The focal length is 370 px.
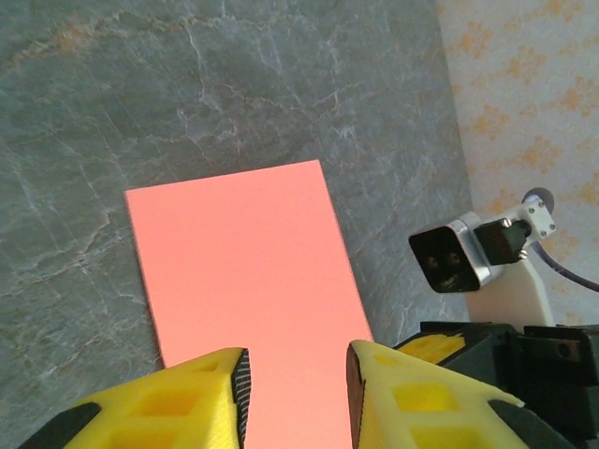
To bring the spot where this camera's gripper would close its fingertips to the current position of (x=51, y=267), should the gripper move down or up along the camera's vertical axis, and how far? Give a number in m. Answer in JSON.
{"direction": "up", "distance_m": 0.020}

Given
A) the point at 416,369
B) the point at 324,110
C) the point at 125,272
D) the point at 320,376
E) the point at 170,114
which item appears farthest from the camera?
the point at 324,110

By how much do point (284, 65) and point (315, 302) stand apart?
16.3 cm

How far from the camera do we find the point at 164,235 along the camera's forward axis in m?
0.167

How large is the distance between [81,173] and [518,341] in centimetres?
21.2

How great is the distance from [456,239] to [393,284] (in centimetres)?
14.6

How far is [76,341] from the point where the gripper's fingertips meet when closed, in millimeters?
92

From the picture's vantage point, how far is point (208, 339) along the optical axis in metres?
0.178

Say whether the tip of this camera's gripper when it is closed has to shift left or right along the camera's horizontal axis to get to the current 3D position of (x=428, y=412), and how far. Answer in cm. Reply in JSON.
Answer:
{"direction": "right", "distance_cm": 2.4}

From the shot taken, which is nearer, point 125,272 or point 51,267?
point 51,267

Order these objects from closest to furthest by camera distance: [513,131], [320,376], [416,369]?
1. [416,369]
2. [320,376]
3. [513,131]

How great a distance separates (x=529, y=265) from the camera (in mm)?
193

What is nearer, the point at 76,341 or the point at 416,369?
the point at 416,369

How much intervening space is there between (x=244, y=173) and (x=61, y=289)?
4.33 inches

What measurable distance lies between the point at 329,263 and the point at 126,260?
5.69 inches

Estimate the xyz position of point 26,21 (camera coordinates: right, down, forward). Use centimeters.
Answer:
(-10.0, -7.6, 13.6)

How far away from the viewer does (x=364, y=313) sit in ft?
0.950

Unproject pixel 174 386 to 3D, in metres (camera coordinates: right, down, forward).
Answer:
(-0.024, 0.032, 0.072)

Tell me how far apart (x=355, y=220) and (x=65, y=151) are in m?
0.209

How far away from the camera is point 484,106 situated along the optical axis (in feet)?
1.974

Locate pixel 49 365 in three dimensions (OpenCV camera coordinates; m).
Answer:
(-0.086, 0.049, 0.127)

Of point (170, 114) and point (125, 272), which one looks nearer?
point (125, 272)

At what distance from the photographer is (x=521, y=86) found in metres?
0.567

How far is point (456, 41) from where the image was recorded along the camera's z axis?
0.614 metres

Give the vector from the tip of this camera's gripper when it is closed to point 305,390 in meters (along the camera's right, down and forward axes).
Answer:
(0.005, 0.066, 0.130)

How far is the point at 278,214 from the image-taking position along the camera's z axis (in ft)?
0.746

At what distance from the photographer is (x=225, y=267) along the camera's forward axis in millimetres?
191
